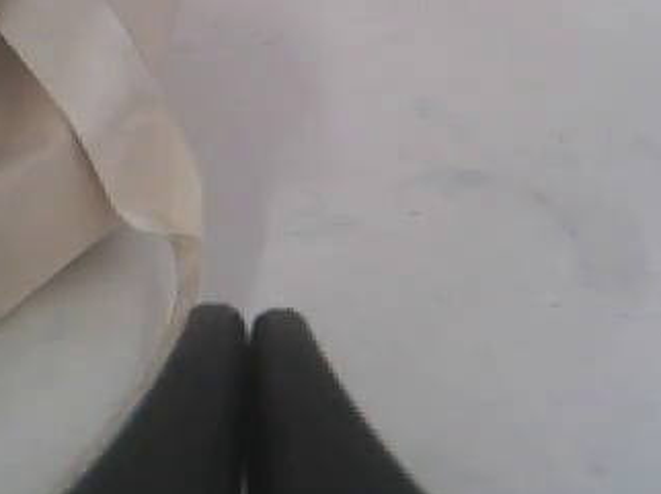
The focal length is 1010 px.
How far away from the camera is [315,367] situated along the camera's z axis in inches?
4.13

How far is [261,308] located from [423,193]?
9.2 cm

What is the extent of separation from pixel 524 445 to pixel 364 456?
24.2 cm

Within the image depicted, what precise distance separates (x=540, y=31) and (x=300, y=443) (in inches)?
17.96

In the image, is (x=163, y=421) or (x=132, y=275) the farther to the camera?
(x=132, y=275)

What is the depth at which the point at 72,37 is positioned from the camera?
1.011ft

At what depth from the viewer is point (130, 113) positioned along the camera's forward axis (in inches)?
12.48

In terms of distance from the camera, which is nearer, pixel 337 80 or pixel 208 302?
pixel 208 302

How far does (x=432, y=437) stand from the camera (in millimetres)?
322

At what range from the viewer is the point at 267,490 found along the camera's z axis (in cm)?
9.0

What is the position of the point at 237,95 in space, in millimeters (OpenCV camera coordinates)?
(-43, -71, 468)

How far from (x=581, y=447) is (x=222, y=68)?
0.255m

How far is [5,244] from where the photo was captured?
0.312 metres

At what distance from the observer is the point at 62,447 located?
0.313m

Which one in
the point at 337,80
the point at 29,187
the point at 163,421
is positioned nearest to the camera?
the point at 163,421

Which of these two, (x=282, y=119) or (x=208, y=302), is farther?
(x=282, y=119)

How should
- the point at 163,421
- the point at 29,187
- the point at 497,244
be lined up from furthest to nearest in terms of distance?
1. the point at 497,244
2. the point at 29,187
3. the point at 163,421

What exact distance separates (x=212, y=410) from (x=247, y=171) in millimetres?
333

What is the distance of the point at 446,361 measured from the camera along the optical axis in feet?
1.134

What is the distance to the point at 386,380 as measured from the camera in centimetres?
33.9

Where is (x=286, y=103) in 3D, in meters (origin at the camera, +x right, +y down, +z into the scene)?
(-0.020, -0.066, 0.462)

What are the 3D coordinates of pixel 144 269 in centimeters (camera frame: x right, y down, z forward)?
(-6.7, 0.8, 36.8)

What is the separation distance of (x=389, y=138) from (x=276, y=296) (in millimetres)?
109
